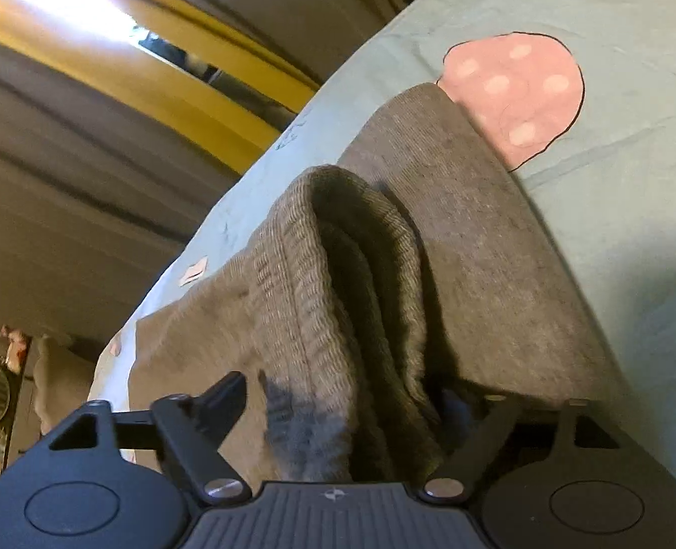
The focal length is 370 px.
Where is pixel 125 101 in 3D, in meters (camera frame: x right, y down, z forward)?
(-0.630, -0.524, 0.901)

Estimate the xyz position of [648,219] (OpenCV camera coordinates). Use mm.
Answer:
(127, -24, 113)

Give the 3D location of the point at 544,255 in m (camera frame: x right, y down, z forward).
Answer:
(0.074, -0.008, 0.120)

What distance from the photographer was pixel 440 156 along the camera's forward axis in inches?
6.41

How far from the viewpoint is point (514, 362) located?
11.7 centimetres

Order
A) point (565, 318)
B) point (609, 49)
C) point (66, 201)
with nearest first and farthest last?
point (565, 318) < point (609, 49) < point (66, 201)

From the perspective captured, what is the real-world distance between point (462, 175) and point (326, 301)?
88 millimetres

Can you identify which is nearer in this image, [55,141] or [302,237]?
[302,237]

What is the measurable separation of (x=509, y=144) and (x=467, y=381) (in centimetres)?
12.9

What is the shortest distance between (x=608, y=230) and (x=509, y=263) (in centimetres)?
5.2

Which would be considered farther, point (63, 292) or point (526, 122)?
point (63, 292)

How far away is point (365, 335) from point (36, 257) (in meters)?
1.59

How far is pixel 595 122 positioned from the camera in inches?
5.61

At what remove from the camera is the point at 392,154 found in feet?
0.60

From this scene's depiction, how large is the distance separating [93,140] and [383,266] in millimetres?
1206

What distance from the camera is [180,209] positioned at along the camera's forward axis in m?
1.20

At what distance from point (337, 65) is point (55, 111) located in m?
0.89

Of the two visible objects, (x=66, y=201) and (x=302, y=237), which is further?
(x=66, y=201)

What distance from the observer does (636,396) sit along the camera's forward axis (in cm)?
9.5

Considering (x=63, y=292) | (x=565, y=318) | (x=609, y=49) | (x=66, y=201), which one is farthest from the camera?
(x=63, y=292)

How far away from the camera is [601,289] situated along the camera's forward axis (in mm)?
120

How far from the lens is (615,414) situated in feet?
0.32

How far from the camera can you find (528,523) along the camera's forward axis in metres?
0.04
